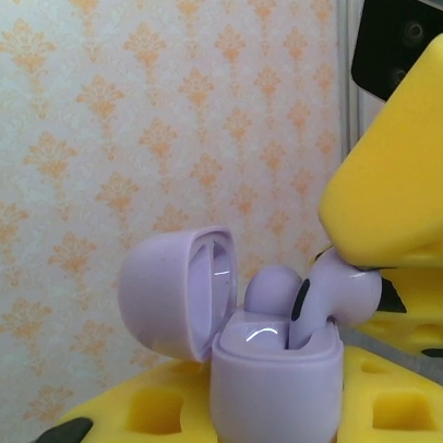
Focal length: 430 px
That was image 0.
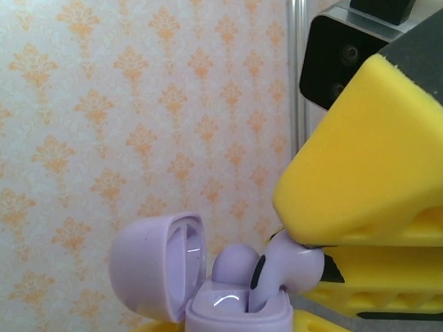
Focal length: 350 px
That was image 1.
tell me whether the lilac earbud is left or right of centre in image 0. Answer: Right
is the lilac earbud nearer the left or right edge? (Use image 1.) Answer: Right
